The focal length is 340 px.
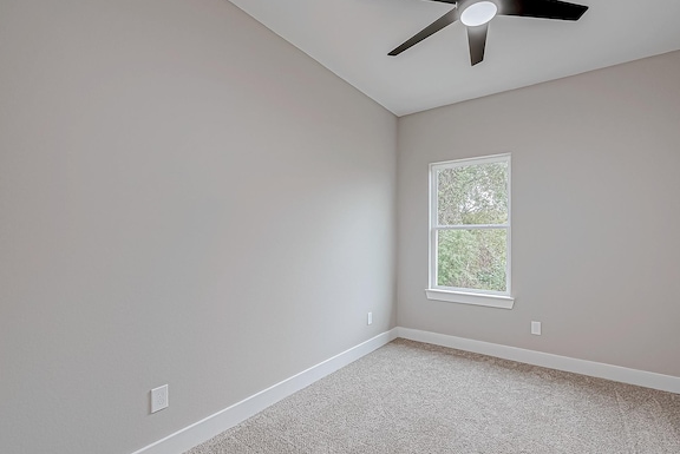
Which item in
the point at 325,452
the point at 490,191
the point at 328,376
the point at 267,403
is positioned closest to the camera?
the point at 325,452

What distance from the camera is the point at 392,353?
3.41 m

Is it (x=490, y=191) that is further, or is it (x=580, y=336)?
(x=490, y=191)

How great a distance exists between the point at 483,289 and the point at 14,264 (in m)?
3.50

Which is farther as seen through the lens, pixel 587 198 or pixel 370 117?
pixel 370 117

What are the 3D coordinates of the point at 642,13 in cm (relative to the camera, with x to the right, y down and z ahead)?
(191, -135, 215)

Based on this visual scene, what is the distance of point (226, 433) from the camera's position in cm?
205

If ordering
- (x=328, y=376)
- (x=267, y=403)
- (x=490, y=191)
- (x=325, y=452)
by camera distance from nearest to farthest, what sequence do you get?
(x=325, y=452) → (x=267, y=403) → (x=328, y=376) → (x=490, y=191)

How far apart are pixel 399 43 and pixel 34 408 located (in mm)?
2938

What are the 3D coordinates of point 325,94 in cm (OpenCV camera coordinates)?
(-12, -113, 297)

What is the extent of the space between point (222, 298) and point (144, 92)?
1.20 metres

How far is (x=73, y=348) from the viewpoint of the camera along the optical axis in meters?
1.51

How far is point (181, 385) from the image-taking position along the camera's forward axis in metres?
1.89

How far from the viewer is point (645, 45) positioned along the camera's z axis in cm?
249

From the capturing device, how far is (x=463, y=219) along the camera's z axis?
363 centimetres

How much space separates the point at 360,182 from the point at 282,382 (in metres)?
1.92

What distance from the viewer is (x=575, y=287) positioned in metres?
2.93

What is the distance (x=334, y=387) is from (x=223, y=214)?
1580 millimetres

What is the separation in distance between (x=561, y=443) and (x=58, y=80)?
10.1 ft

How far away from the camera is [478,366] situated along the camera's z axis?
3050 mm

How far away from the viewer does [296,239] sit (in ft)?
8.63

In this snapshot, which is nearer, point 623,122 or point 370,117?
point 623,122

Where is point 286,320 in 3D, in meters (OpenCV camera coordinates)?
(-0.39, 0.69, 2.53)
